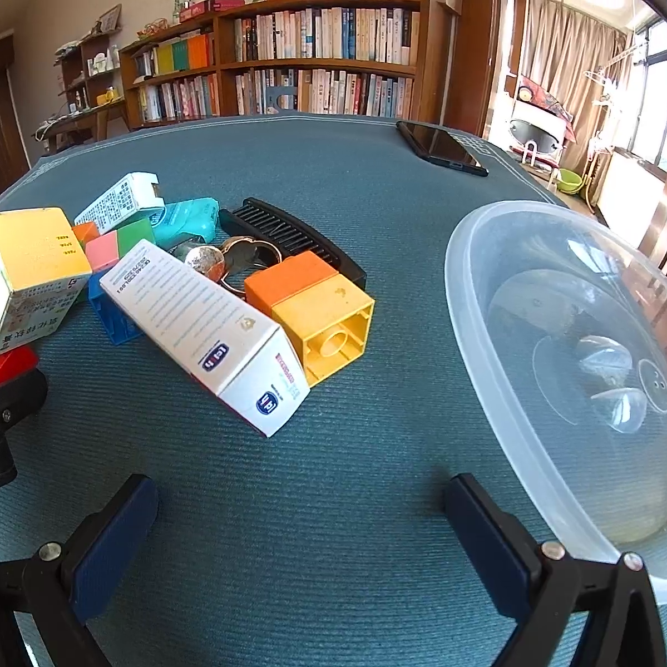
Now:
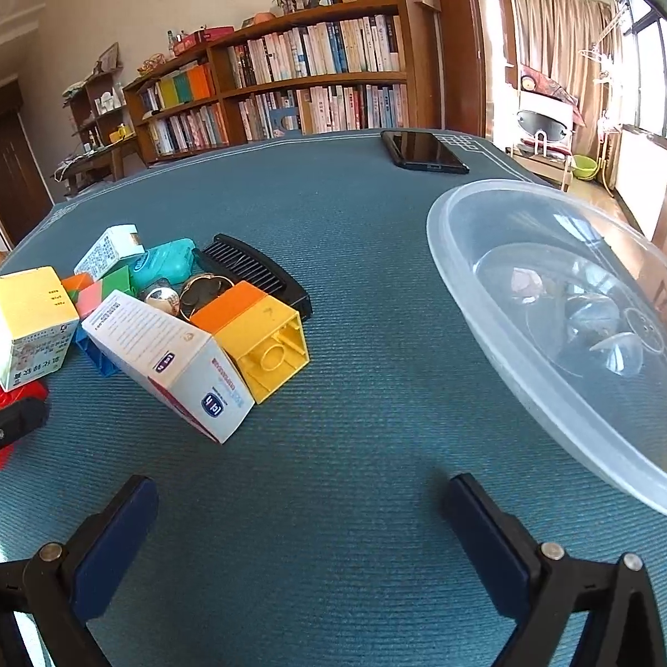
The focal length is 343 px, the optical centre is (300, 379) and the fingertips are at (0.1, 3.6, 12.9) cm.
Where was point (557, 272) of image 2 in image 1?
[581, 307]
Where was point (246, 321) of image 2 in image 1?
[311, 300]
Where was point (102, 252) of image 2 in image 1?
[116, 200]
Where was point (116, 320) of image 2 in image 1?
[146, 281]
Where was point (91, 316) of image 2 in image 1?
[111, 272]
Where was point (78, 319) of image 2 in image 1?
[90, 273]
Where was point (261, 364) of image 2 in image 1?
[321, 350]
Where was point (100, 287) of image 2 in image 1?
[115, 239]
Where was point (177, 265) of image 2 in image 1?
[203, 224]
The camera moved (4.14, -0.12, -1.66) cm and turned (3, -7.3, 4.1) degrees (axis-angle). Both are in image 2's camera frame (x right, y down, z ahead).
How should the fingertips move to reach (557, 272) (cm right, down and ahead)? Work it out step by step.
Same point in image 1: (581, 307)
Lens distortion: too large to triangulate
Estimated depth ~ 15.7 cm
Right of the camera ~ 15.6 cm
Down from the camera ~ -6.5 cm
From the fingertips = (right, down, depth) - fingertips = (15.6, -6.5, 15.7) - (0.1, 3.6, 12.9) = (15.5, -10.1, 2.8) cm
Between the fingers? no
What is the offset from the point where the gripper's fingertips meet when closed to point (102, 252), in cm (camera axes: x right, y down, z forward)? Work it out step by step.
Same point in image 1: (116, 200)
Lens distortion: large, but it has little effect on this depth
With the camera's turn undone = (116, 200) rotated by (-3, 7.3, -4.1) degrees = (162, 243)
Parallax in x = 162 - 102 = 60 px
Pixels from centre = 162 - 300 = -138 px
Depth = (focal length * move right - pixels from centre * move ahead) / parallax = (343 * 4.14 - (-138) * (-1.66)) / 60 = (1420.02 - 229.08) / 60 = 1190.94 / 60 = 19.8 cm
Right of the camera ~ -13.8 cm
Down from the camera ~ -8.9 cm
From the fingertips = (right, down, depth) - fingertips = (-13.8, -8.9, 19.8) - (0.1, 3.6, 12.9) = (-13.9, -12.5, 6.9) cm
Between the fingers? no
